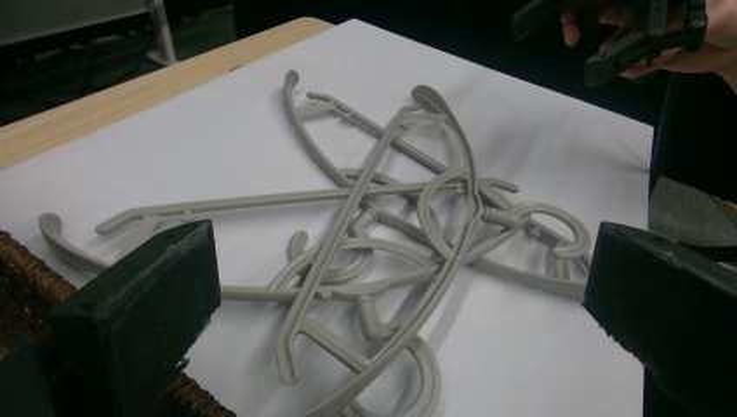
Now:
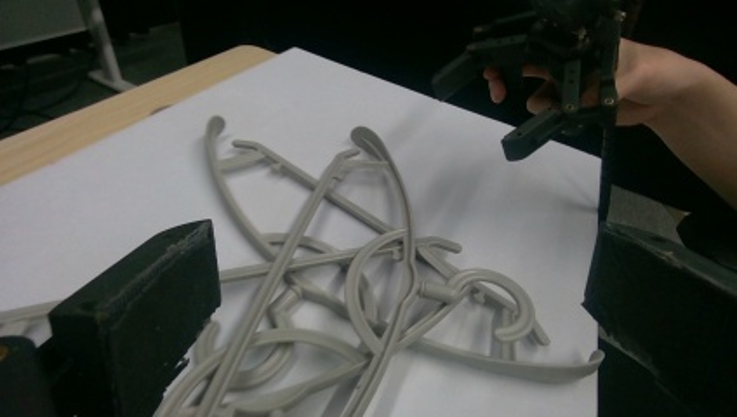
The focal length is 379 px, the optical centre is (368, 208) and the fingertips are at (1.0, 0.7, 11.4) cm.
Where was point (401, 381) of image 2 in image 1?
[465, 291]
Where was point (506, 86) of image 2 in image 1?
[581, 30]
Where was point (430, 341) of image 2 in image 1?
[491, 261]
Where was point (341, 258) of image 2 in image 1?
[411, 188]
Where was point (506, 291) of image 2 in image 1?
[563, 221]
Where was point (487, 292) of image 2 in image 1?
[542, 228]
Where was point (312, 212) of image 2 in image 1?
[381, 154]
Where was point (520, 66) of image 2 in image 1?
[598, 10]
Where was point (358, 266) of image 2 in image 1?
[427, 196]
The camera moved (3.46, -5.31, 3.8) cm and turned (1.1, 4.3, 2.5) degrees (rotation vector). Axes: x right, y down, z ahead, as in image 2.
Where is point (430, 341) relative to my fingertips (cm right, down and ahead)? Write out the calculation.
In image 1: (491, 261)
Lens distortion: small
Corrected for the turn = (491, 261) rotated by (-1.1, -4.3, -2.5) degrees = (463, 263)
Disparity in y = 263 - 341 = -78 px
Pixels from centre = 263 - 208 = 55 px
Depth = (focal length × move down - pixels from centre × move ahead) / disparity = (379 × (-5.31) - 55 × 3.8) / (-78) = (-2012.49 - 209) / (-78) = -2221.49 / (-78) = 28.5 cm
Right of the camera = (x - centre x) × depth / focal length = (430 - 368) × 28.5 / 379 = 4.7 cm
Down from the camera = (y - centre y) × depth / focal length = (341 - 208) × 28.5 / 379 = 10.0 cm
From the fingertips = (right, down, depth) - fingertips = (4.7, 10.0, 28.5) - (1.0, 0.7, 11.4) = (3.7, 9.3, 17.1) cm
Between the fingers? no
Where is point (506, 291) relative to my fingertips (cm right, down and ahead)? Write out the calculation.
In image 1: (563, 221)
Lens distortion: small
Corrected for the turn = (563, 221) rotated by (-1.1, -4.3, -2.5) degrees = (529, 220)
Disparity in y = 220 - 291 = -71 px
Pixels from centre = 220 - 208 = 12 px
Depth = (focal length × move down - pixels from centre × move ahead) / disparity = (379 × (-5.31) - 12 × 3.8) / (-71) = (-2012.49 - 45.6) / (-71) = -2058.09 / (-71) = 29.0 cm
Right of the camera = (x - centre x) × depth / focal length = (506 - 368) × 29.0 / 379 = 10.6 cm
Down from the camera = (y - centre y) × depth / focal length = (291 - 208) × 29.0 / 379 = 6.4 cm
From the fingertips = (right, down, depth) - fingertips = (10.6, 6.4, 29.0) - (1.0, 0.7, 11.4) = (9.6, 5.7, 17.6) cm
Between the fingers? no
